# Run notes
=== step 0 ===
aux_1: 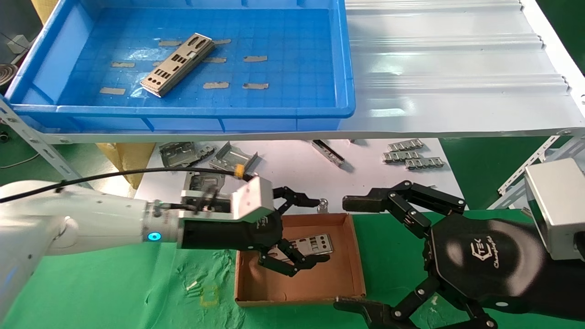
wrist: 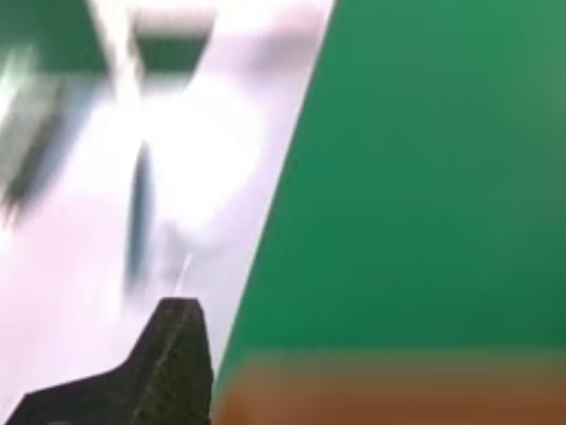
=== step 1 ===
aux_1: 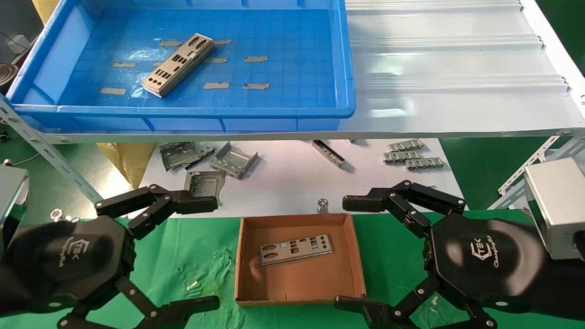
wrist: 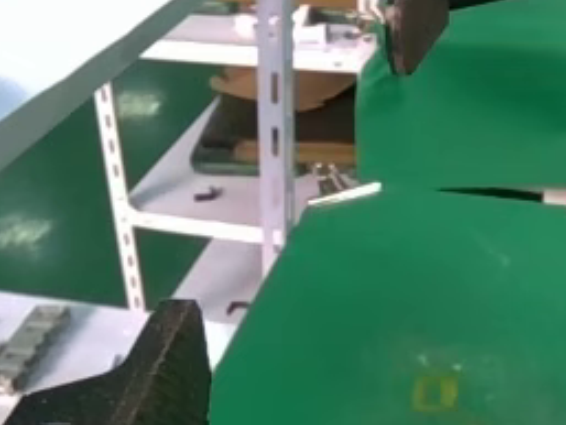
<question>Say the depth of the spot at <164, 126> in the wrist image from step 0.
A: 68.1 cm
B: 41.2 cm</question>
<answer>A</answer>
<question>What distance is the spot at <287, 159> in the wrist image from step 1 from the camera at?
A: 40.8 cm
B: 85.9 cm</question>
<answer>B</answer>
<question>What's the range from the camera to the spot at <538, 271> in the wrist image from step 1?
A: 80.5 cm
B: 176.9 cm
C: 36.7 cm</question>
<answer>A</answer>
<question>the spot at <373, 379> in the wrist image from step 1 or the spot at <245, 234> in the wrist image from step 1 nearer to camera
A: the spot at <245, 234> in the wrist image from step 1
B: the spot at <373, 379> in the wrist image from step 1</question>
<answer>B</answer>
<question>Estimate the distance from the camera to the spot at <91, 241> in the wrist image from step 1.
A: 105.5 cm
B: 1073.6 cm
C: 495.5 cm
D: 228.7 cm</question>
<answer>D</answer>
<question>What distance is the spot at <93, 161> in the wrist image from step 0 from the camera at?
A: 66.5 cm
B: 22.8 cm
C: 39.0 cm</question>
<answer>A</answer>
